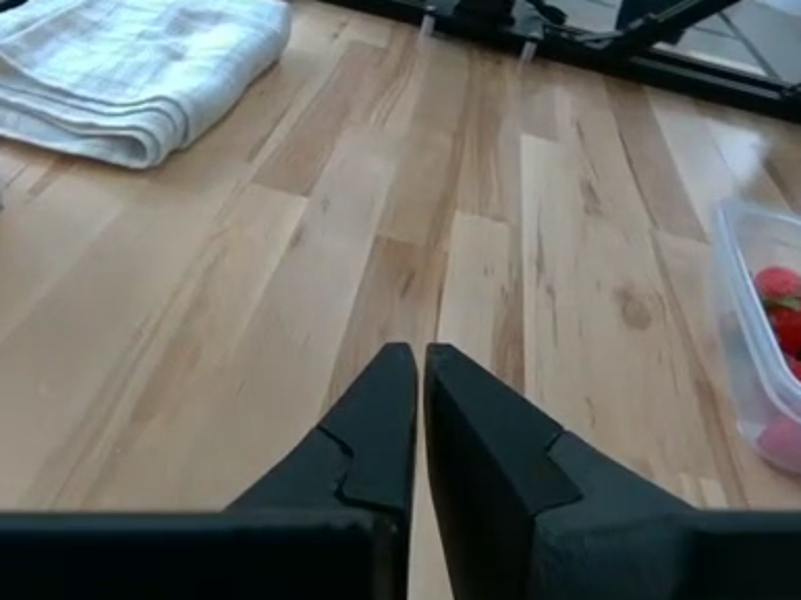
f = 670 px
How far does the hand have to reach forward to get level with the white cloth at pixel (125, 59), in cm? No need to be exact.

38

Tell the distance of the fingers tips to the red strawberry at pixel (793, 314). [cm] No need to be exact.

33

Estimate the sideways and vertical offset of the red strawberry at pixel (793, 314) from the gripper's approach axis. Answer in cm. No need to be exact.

22 right and 9 down

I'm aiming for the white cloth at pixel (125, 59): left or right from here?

left

